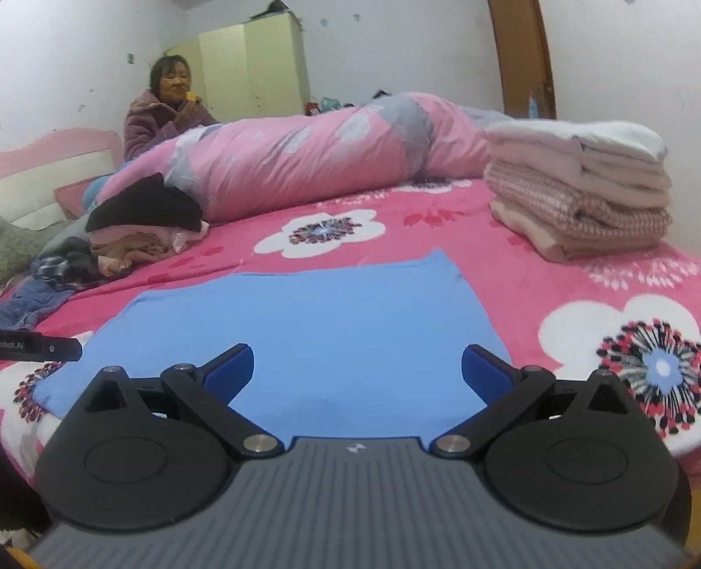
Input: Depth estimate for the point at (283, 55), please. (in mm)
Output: 1925 mm.
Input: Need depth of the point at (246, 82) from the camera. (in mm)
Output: About 1977 mm from the camera.
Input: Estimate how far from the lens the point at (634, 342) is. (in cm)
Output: 19.4 cm or so.
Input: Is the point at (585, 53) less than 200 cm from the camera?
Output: yes
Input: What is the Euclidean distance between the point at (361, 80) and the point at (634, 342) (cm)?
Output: Looks like 268.1 cm.
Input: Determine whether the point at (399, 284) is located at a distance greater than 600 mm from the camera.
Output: no
